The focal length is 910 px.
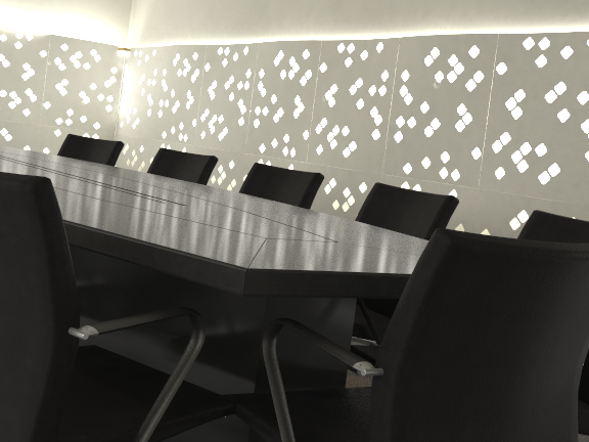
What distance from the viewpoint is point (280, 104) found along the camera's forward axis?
5.02 meters

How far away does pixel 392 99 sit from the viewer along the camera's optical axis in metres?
4.30

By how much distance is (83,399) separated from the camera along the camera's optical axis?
4.87 feet

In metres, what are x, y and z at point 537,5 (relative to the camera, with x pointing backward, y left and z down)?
(-3.74, -0.99, -0.88)

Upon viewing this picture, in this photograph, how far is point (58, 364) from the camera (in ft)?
4.19

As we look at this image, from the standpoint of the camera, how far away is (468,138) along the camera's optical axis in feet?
12.8

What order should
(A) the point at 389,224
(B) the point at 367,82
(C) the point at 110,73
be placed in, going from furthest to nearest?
(C) the point at 110,73 → (B) the point at 367,82 → (A) the point at 389,224

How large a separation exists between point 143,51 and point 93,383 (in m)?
5.15

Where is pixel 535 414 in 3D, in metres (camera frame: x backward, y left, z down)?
(-1.44, -0.37, 0.29)

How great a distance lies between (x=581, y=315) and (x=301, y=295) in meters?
0.44

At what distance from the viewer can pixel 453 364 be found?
1320 mm

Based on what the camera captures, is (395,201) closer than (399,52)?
Yes

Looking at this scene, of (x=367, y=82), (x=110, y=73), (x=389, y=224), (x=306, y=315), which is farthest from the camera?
(x=110, y=73)

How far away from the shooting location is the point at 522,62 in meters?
3.71

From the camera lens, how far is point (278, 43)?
5.03m

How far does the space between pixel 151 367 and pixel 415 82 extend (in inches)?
107

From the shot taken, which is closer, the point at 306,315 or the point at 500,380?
the point at 500,380

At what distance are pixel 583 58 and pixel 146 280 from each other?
7.32 feet

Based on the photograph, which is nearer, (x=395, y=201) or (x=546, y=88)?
(x=395, y=201)

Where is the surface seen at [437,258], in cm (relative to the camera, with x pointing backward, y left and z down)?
(-123, -19, 5)

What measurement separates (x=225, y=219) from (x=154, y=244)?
1.95 feet

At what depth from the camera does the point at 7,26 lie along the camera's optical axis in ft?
20.4

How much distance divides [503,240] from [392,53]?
124 inches
